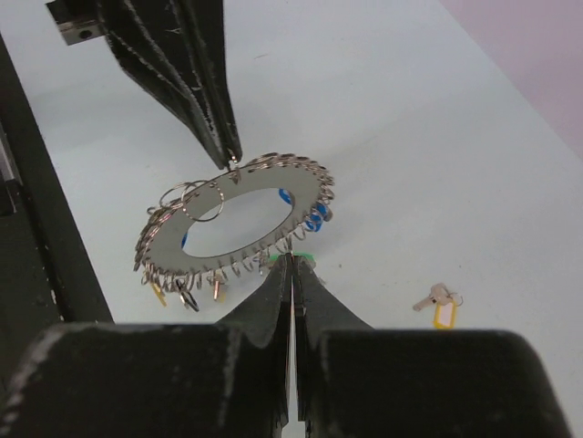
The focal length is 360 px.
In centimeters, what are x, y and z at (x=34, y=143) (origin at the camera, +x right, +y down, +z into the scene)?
(-32.3, -9.6, 43.5)

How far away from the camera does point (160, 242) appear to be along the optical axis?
0.22 meters

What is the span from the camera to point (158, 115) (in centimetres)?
47.2

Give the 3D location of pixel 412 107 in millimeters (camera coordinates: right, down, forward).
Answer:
(181, -177, 552)

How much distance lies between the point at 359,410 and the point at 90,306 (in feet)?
1.38

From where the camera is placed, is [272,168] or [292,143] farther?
[292,143]

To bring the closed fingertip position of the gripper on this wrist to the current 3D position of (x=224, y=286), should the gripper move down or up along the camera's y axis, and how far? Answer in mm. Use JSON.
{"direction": "down", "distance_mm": 56}

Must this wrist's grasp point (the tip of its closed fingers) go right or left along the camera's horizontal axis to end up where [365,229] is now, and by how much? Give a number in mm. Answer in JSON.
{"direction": "right", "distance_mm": 91}

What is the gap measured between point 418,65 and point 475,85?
0.333 ft

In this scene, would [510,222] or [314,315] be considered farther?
[510,222]

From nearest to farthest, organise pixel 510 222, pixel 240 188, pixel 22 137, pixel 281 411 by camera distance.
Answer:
pixel 281 411
pixel 240 188
pixel 22 137
pixel 510 222

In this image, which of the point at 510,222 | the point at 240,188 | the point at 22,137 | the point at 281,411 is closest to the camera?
the point at 281,411

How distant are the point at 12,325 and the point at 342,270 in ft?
1.15

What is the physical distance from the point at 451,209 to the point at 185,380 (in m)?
0.51

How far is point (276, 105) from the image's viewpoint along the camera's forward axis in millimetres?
510

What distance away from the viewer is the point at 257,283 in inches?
16.12

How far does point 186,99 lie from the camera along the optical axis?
0.550 ft

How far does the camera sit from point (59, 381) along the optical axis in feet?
0.10

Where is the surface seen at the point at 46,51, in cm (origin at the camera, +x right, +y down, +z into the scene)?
(-34.2, -23.3, 48.3)

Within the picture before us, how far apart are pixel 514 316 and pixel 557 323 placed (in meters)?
0.06

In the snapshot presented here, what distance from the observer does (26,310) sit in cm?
35.6

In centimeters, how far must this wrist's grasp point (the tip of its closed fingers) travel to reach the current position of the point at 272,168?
8.4

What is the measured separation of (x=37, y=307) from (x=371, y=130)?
462 mm

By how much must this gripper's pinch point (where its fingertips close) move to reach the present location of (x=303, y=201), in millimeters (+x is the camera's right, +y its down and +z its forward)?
(7, -31, 106)

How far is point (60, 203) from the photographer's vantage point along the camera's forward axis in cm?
41.3

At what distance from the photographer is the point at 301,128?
0.50m

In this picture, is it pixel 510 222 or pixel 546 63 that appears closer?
pixel 510 222
